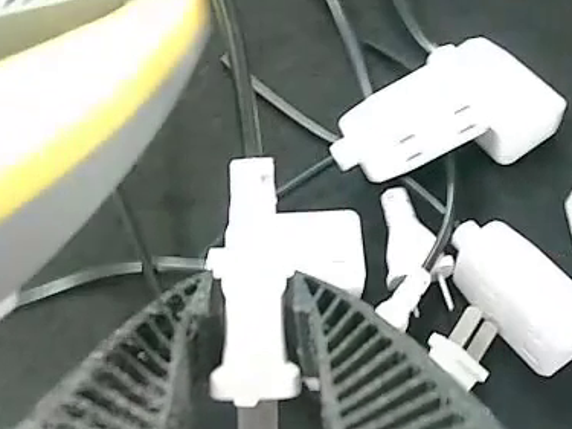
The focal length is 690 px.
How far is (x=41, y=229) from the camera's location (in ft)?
0.315

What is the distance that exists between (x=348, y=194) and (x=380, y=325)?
165mm

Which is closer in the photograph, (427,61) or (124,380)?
(124,380)

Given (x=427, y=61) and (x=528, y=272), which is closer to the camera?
(x=528, y=272)

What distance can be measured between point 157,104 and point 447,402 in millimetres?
61

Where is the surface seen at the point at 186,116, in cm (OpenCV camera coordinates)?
(-4.2, -4.1, 29.4)

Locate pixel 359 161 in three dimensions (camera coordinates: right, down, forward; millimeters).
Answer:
(27, -20, 257)

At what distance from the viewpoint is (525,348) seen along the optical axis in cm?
23.1

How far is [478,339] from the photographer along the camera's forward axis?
0.777 ft

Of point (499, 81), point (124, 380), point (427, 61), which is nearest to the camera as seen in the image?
point (124, 380)

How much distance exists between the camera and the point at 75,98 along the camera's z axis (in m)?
0.099

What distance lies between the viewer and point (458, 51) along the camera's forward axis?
0.279 metres

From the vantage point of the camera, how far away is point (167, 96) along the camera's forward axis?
110 mm

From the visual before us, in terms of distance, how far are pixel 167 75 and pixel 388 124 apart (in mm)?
146

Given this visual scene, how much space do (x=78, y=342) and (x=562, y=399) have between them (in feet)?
0.561

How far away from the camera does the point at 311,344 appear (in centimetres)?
11.3

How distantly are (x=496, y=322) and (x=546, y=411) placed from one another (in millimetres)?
33

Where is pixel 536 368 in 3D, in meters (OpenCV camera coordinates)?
(0.084, 0.051, 0.233)

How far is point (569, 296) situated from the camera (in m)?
0.223

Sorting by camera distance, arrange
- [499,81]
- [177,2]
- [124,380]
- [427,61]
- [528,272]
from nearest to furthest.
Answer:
[124,380] < [177,2] < [528,272] < [499,81] < [427,61]

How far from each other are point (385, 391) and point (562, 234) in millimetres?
186

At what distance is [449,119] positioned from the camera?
246 millimetres

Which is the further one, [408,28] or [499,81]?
[408,28]
